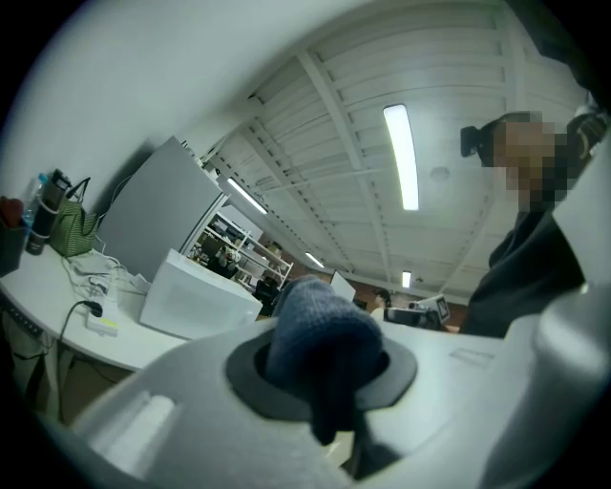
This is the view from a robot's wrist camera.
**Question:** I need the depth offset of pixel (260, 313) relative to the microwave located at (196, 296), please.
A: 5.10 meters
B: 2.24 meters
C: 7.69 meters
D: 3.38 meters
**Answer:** B

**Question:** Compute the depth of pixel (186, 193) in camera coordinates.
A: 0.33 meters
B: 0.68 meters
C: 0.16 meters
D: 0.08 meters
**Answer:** B

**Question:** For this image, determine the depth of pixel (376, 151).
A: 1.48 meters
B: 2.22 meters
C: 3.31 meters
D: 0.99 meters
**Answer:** A

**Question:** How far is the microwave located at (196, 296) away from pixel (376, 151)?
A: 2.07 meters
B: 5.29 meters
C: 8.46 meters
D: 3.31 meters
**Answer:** A

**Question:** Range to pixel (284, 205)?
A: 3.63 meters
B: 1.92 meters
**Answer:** A

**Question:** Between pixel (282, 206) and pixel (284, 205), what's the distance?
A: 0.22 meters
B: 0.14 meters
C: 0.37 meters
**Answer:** B

